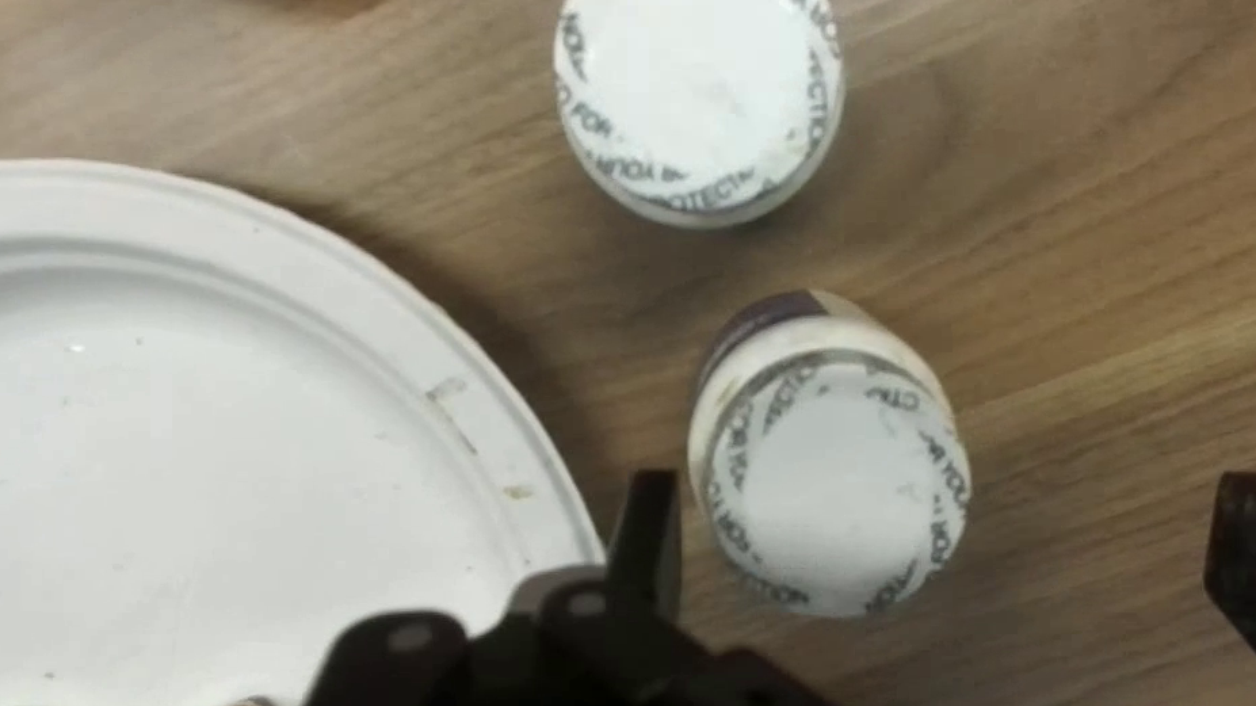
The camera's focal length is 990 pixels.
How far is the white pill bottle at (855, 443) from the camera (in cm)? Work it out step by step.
Real size: about 4.1 cm
Edge pixels: (695, 497), (953, 411)
Apparent size = sqrt((953 - 695)^2 + (497 - 411)^2) = 272 px
Distance = focal length * real size / apparent size = 990 * 4.1 / 272 = 14.9 cm
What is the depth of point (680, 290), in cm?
22.5
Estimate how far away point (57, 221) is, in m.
0.196
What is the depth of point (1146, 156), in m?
0.223
